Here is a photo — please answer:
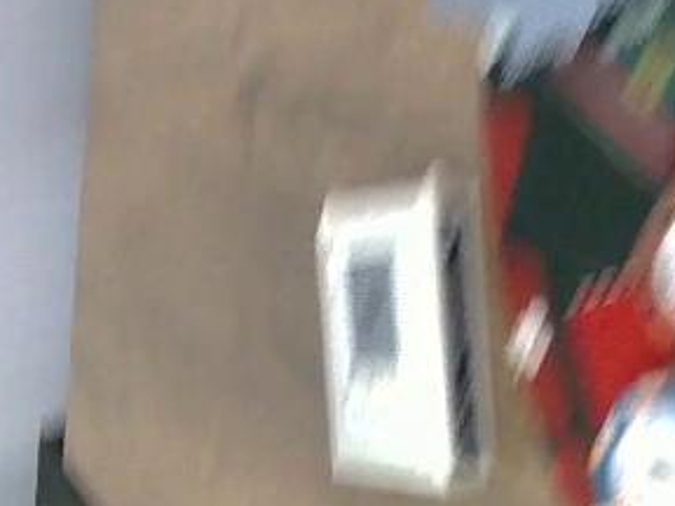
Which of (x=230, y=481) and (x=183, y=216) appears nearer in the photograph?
(x=230, y=481)

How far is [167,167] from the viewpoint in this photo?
491 mm

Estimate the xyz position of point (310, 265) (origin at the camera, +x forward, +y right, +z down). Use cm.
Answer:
(37.4, -1.1, 0.6)

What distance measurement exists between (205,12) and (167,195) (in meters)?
0.098

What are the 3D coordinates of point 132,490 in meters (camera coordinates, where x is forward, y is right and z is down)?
(0.545, -0.121, 0.142)

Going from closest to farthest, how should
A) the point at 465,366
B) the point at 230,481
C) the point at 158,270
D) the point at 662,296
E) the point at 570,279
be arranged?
the point at 662,296, the point at 570,279, the point at 465,366, the point at 230,481, the point at 158,270

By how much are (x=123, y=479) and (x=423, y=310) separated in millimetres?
341

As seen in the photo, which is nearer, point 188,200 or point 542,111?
point 542,111

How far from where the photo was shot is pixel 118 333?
557mm

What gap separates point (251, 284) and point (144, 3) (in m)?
0.193

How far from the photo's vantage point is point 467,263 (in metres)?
0.286

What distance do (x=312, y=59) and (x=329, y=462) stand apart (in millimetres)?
162

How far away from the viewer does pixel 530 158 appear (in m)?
0.266

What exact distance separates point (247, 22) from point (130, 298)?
198 mm

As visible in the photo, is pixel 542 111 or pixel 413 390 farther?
pixel 413 390

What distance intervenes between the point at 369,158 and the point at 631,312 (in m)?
0.131

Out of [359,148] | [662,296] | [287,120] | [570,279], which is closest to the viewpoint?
[662,296]

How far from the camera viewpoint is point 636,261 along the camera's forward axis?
0.234 metres

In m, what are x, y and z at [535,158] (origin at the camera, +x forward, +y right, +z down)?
(0.264, 0.058, -0.027)

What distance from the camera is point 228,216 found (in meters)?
0.434

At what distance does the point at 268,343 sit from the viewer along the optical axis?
0.404 m

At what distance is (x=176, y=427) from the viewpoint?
49.0 centimetres

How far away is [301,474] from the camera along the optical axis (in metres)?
0.383
